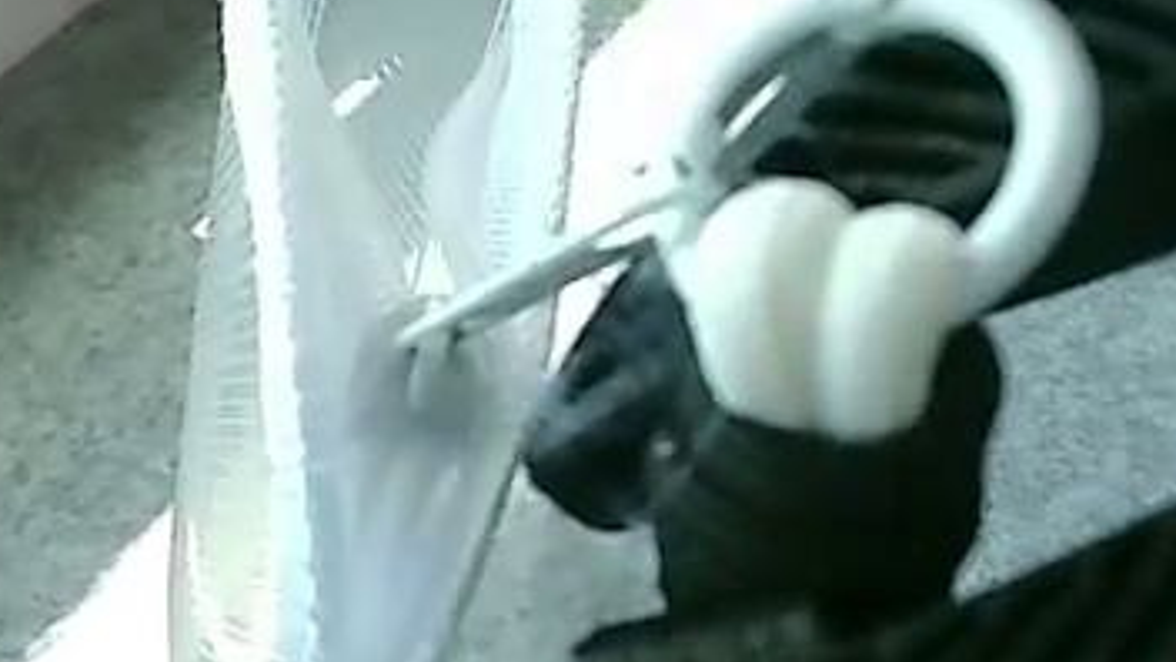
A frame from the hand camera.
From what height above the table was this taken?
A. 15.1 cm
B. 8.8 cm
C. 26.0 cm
C.
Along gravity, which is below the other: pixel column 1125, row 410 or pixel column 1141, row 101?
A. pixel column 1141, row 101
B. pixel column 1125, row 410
B.
